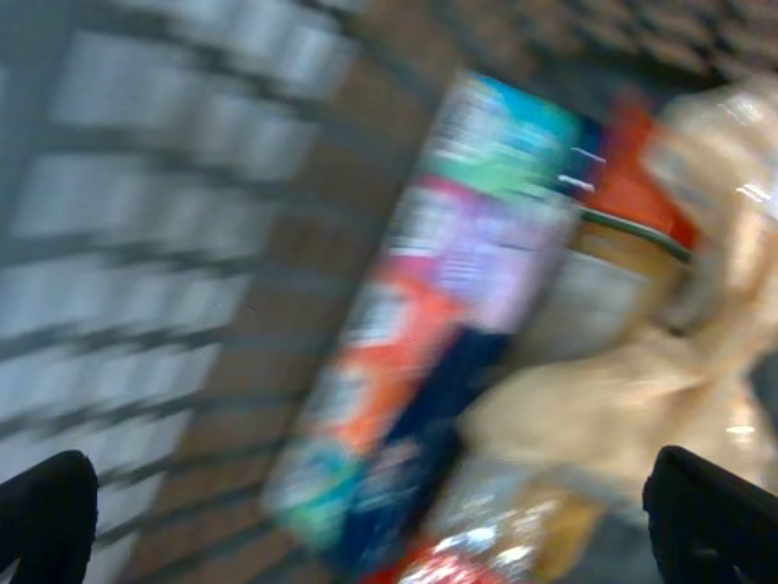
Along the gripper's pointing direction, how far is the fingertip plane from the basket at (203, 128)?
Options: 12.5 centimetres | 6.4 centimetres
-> 12.5 centimetres
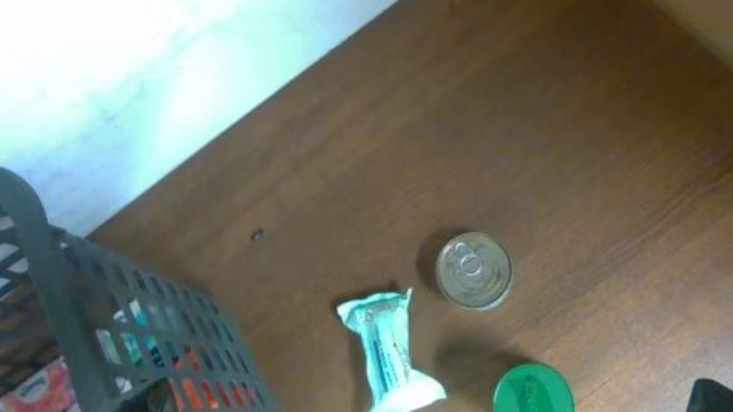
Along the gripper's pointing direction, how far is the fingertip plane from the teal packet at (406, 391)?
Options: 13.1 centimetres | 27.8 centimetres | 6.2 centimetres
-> 27.8 centimetres
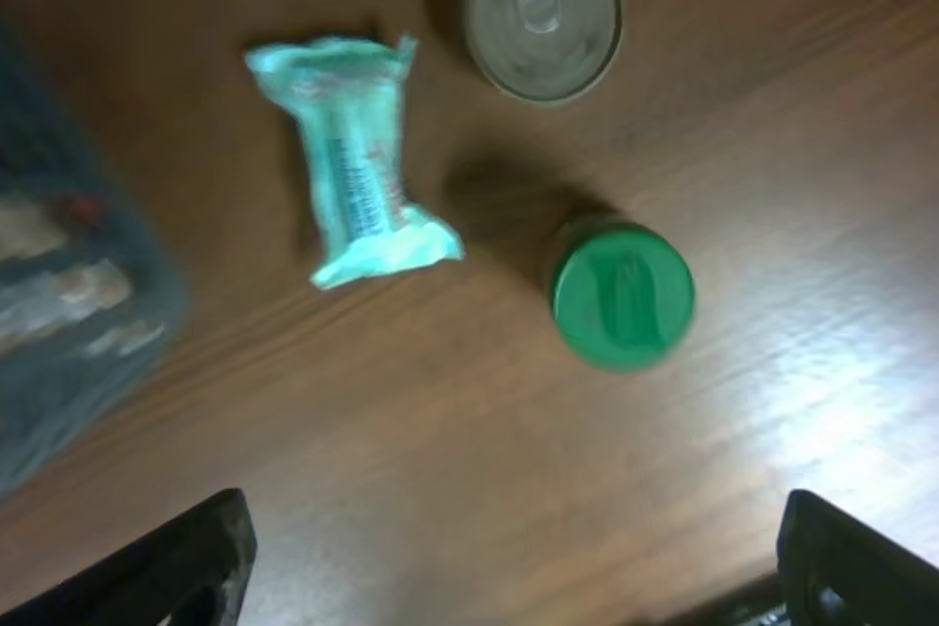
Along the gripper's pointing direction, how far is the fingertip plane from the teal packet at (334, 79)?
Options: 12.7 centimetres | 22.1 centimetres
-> 22.1 centimetres
